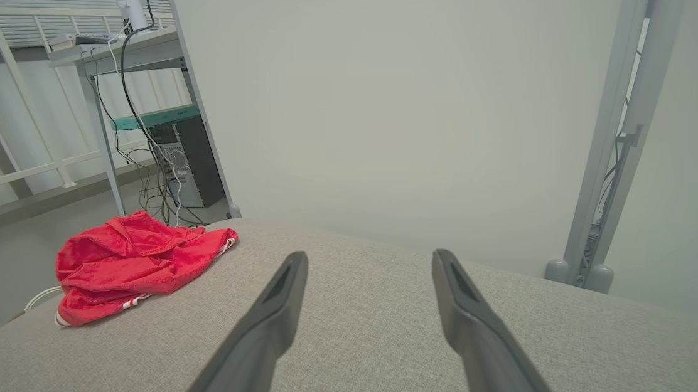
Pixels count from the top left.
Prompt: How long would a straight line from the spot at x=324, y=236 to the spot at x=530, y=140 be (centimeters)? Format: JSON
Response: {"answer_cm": 40.6}

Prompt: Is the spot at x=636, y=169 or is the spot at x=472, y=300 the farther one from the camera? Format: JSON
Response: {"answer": "spot at x=636, y=169"}

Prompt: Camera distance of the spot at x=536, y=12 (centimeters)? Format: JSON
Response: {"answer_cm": 49.2}

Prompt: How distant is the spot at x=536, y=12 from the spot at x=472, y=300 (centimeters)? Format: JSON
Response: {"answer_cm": 58.0}

